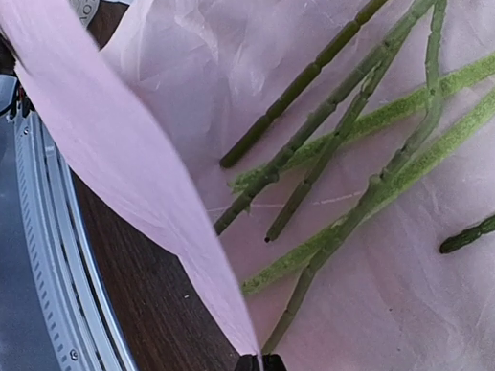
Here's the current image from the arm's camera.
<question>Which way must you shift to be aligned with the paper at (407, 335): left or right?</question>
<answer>Right</answer>
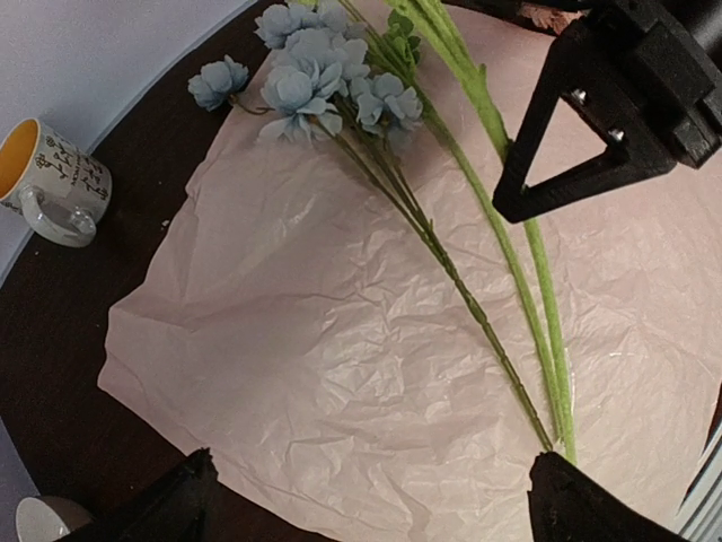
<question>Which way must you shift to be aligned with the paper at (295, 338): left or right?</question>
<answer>Left</answer>
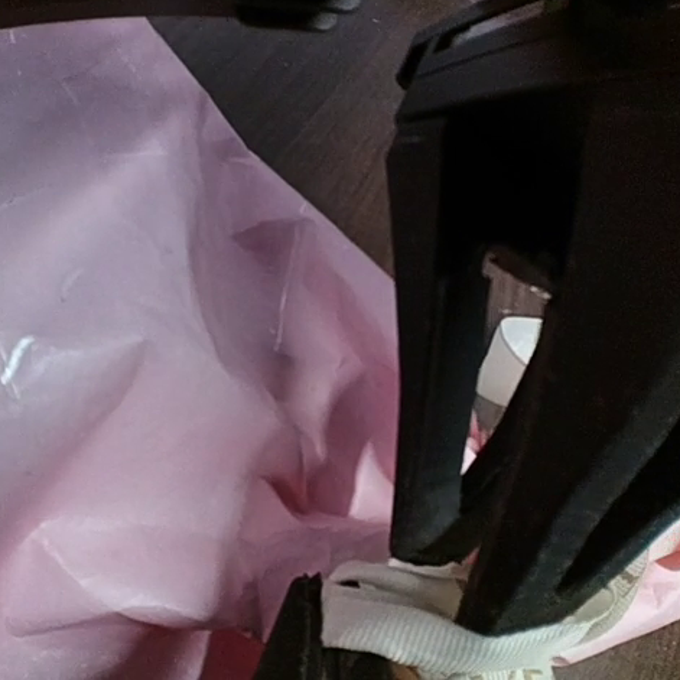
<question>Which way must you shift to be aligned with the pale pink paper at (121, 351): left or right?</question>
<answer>Left</answer>
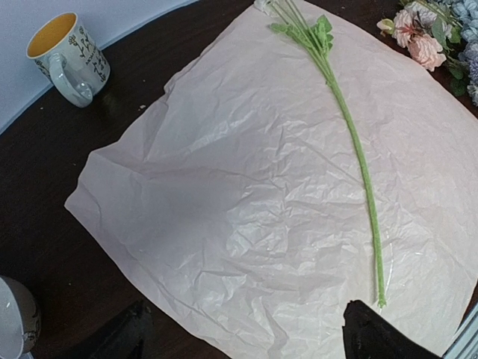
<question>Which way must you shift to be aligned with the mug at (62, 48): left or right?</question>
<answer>Left</answer>
